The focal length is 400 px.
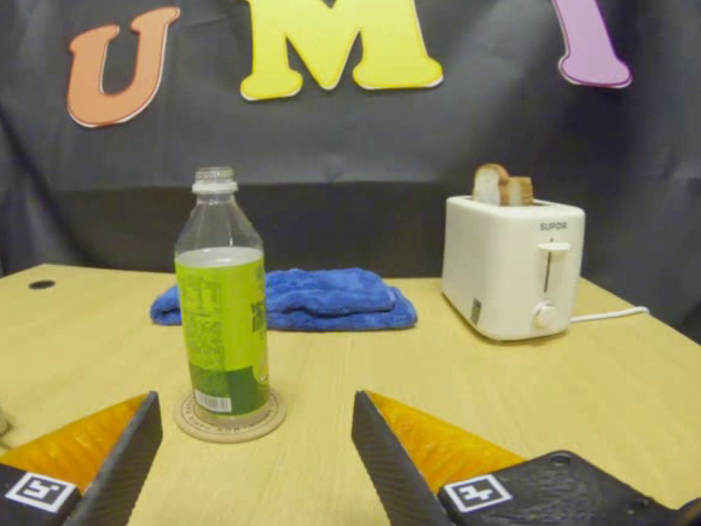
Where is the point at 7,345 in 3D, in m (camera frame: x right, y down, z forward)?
(-0.400, 0.129, 0.321)

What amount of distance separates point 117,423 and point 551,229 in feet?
1.26

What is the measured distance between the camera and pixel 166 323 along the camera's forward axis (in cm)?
44.4

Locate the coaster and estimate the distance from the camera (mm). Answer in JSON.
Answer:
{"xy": [230, 432], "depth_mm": 252}

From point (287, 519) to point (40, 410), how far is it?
0.23 meters

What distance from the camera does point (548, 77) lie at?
490mm

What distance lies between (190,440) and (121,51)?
891 mm

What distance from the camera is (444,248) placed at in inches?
24.21

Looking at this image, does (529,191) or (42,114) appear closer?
(529,191)

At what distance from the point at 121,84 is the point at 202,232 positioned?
28.05 inches

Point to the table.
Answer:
(573, 389)

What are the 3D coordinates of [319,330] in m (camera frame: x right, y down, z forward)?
(-0.035, 0.093, 0.460)

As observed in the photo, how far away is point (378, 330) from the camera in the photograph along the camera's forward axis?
459 mm

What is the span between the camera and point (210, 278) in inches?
8.88

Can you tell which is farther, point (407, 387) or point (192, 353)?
point (407, 387)

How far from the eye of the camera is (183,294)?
0.772ft

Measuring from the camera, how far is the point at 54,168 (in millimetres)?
708

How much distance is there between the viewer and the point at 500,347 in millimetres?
396

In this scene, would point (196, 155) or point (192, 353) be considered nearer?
point (192, 353)
